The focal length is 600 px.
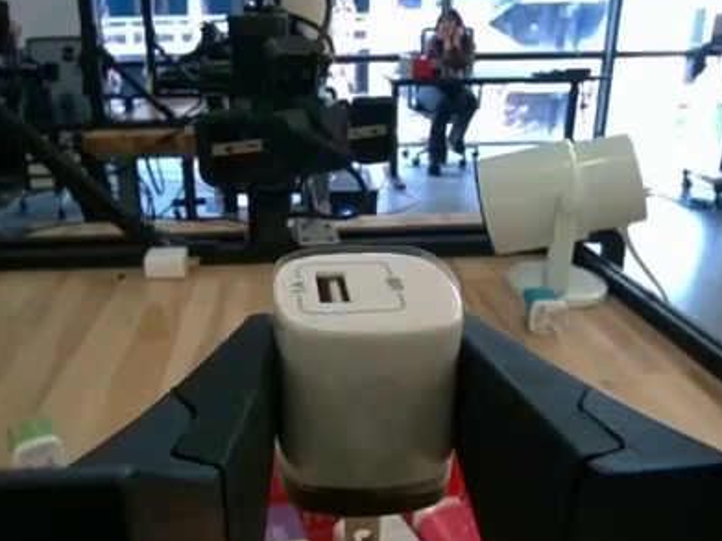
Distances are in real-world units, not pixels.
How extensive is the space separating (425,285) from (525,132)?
4421 millimetres

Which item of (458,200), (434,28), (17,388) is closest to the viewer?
(17,388)

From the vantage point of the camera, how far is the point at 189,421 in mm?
67

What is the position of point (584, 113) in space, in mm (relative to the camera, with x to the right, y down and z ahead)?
(1586, -1124, 4361)

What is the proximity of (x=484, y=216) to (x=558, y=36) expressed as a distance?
4.089 metres

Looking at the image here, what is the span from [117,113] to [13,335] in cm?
154.8

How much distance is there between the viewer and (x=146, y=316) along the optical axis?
0.590 meters

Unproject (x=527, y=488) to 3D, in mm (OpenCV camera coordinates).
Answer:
(20, 26, 74)

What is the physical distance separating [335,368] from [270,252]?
65.1 centimetres

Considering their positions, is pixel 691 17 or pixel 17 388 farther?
pixel 691 17

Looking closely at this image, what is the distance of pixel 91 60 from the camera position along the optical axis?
181.0cm

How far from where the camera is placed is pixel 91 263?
710 mm

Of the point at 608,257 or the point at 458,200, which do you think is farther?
the point at 458,200

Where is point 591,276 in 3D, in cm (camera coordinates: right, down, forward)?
(25.1, 0.5, 67.7)

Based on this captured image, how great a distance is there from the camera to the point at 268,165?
50.7 centimetres

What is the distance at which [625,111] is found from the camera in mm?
4322

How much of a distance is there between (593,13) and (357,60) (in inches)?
64.72

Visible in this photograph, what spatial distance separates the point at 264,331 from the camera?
9.7 centimetres

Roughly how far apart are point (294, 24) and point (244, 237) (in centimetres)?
28.6

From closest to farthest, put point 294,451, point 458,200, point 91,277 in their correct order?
point 294,451, point 91,277, point 458,200

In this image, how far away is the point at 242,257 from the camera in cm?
72.6

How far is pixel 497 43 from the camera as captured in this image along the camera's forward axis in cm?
417.8
